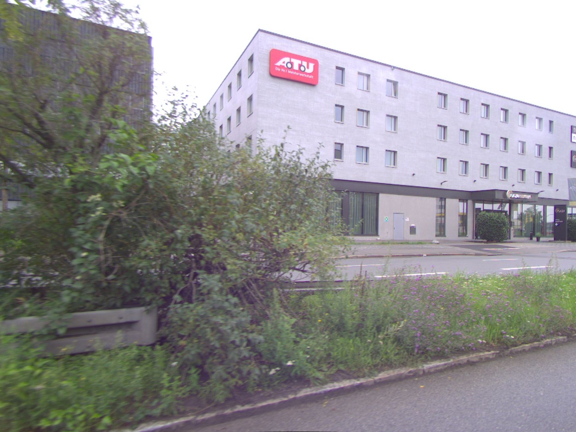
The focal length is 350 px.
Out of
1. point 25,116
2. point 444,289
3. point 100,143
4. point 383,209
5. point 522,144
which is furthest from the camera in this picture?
point 522,144

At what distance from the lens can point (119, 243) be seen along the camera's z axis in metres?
3.17

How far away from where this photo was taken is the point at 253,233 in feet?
11.2

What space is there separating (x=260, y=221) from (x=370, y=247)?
1828 centimetres

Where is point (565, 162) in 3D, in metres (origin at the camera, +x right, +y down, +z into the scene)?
(35.63, -6.62, 44.29)

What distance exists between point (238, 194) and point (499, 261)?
1561 cm

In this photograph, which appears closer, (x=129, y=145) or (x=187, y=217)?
(x=129, y=145)

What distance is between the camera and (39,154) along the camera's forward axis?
11.4 ft

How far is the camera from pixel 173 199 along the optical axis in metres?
3.30

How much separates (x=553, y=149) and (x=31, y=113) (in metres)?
53.9

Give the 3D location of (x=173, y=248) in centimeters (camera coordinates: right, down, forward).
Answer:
(-97, 26, 303)

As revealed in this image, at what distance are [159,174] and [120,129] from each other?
0.70 meters

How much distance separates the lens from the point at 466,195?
120 ft

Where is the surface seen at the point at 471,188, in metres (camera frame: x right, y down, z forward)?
(19.45, -2.83, 36.94)

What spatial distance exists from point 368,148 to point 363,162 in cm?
136

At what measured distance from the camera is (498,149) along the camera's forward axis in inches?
1524

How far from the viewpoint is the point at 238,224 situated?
120 inches

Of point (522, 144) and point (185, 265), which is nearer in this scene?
point (185, 265)

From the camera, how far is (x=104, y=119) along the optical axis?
3.15m

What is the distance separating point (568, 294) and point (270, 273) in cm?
511

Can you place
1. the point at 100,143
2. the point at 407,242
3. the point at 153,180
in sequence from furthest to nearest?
the point at 407,242 > the point at 100,143 > the point at 153,180

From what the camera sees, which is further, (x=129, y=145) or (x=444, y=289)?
(x=444, y=289)

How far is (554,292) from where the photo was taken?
5521 millimetres
